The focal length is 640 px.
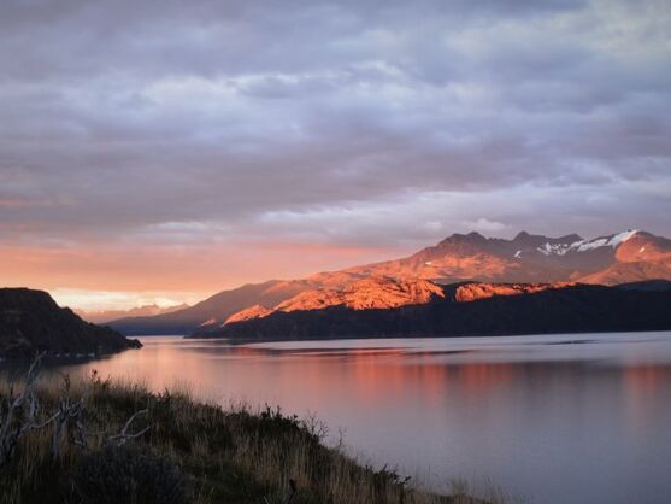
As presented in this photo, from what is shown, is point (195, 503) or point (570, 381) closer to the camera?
point (195, 503)

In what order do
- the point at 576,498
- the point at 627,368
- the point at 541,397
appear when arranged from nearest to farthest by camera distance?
the point at 576,498 → the point at 541,397 → the point at 627,368

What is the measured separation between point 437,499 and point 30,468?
22.4 feet

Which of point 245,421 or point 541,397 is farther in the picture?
point 541,397

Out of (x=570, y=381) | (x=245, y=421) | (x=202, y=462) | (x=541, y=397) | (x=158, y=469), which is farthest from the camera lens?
(x=570, y=381)

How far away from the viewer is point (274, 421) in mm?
14595

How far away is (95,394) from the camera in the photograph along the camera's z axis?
1511 cm

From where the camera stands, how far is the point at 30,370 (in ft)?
27.9

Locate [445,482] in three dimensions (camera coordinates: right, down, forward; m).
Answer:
(3.54, 7.56, 21.17)

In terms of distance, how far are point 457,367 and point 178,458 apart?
6340cm

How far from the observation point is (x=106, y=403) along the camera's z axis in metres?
14.2

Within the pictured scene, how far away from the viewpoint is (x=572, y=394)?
45.1 m

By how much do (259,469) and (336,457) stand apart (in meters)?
3.34

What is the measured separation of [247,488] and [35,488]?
3021 millimetres

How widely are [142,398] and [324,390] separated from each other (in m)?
36.8

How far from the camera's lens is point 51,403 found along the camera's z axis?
537 inches

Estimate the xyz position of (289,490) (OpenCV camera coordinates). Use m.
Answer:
(-0.66, 3.39, 9.02)

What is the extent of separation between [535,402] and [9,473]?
127ft

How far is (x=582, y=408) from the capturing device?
39266mm

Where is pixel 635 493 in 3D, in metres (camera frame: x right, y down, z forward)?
(9.17, 7.45, 20.44)

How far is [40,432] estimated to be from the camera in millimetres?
9493

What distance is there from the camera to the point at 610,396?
43962 millimetres

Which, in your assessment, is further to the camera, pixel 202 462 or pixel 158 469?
pixel 202 462
